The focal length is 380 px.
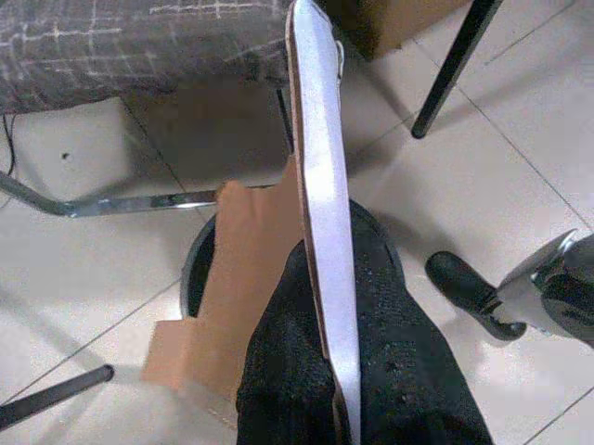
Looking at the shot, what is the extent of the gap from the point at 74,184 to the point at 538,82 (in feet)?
2.929

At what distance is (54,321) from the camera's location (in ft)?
2.074

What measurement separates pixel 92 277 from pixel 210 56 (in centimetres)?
51.6

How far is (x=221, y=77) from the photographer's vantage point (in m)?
0.293

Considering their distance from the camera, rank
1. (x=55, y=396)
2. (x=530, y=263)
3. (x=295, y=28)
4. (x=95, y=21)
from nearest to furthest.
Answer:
(x=295, y=28), (x=95, y=21), (x=530, y=263), (x=55, y=396)

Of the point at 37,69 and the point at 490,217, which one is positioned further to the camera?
the point at 490,217

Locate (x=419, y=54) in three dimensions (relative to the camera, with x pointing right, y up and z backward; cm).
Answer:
(23.2, 32.8, -73.5)

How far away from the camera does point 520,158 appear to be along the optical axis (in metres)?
0.689

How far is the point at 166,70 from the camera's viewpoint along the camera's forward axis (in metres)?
0.284

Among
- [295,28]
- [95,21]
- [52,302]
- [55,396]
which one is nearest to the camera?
[295,28]

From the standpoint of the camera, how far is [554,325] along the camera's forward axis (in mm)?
374

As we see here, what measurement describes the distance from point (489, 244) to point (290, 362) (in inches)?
26.99

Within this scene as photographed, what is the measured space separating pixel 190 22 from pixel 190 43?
0.58 inches

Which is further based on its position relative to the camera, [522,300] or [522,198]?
[522,198]

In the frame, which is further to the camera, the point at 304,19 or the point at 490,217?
the point at 490,217

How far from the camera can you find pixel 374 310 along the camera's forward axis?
61mm

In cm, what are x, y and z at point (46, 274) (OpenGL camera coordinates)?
(-43.2, -9.1, -64.3)

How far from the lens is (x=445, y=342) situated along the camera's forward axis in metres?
0.062

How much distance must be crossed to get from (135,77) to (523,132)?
0.682 meters

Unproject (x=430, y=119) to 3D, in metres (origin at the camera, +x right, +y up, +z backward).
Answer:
(0.219, 0.173, -0.636)

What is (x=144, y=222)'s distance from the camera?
26.10 inches

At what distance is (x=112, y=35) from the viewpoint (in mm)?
275

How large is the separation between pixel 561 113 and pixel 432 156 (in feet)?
0.851
